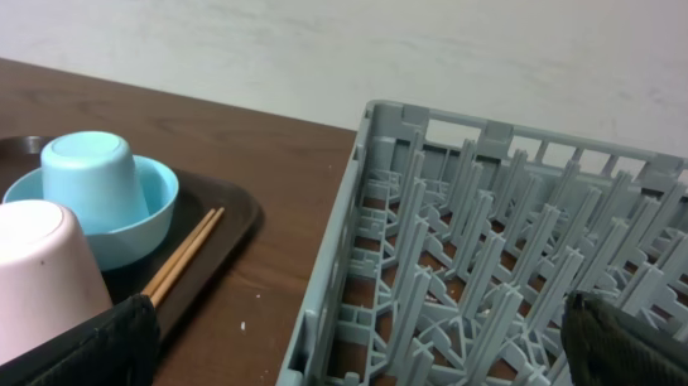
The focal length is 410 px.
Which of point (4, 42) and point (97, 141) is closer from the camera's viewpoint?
point (97, 141)

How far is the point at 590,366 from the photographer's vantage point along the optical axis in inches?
3.36

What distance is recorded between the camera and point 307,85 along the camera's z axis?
578mm

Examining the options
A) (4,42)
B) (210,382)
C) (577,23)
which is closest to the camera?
(210,382)

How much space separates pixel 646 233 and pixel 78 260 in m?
0.472

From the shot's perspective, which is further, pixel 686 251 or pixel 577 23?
pixel 577 23

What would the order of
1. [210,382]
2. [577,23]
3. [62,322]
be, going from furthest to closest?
1. [577,23]
2. [210,382]
3. [62,322]

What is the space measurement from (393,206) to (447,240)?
0.069 metres

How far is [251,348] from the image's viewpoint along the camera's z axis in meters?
0.279

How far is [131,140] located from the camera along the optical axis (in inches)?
19.56

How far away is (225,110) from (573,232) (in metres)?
0.478

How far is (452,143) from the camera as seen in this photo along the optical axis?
0.542 m

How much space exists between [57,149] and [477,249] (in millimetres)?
352

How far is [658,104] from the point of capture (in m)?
0.492

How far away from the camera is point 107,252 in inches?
11.65

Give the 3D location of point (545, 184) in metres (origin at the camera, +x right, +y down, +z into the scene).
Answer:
(0.204, -0.008, 0.408)

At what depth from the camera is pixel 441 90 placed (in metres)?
0.541

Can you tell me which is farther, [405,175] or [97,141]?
[405,175]

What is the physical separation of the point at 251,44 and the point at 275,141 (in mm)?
147

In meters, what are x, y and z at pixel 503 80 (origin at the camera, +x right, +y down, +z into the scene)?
(0.205, -0.145, 0.517)

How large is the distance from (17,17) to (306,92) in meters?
0.465

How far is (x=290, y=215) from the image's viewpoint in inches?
16.21

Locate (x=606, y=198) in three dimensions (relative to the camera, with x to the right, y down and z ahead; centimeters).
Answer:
(25.5, 0.5, 39.0)
